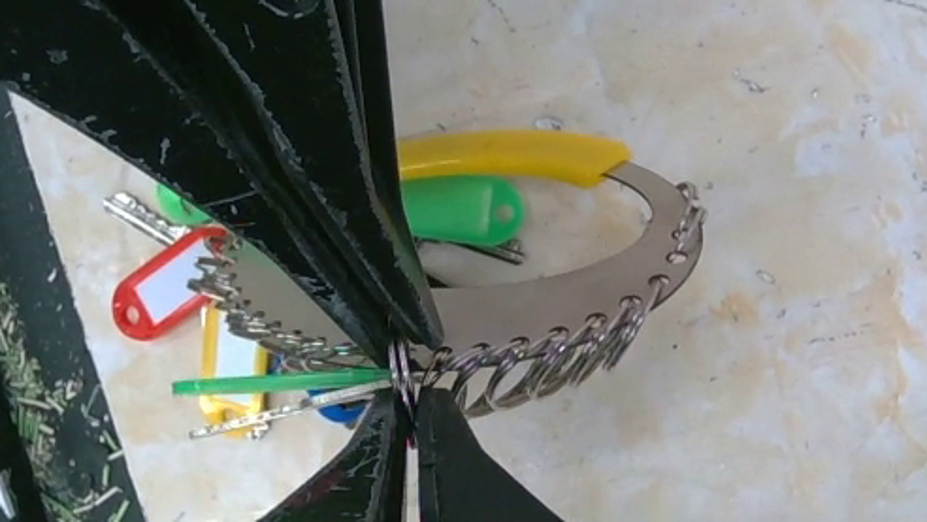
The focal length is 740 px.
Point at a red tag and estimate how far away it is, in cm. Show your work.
Location: (151, 300)
Endpoints: (156, 257), (195, 312)
Size in pixels = sqrt((195 - 156)^2 + (312 - 257)^2) = 67 px
Real size ≈ 2.2 cm
Distance from the camera = focal length * real size / size in pixels = 740 * 2.2 / 67 = 24.3 cm
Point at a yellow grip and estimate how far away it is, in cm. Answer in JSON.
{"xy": [575, 159], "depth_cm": 22.8}
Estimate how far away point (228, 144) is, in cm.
10.3
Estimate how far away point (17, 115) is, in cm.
23.6
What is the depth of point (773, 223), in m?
0.237
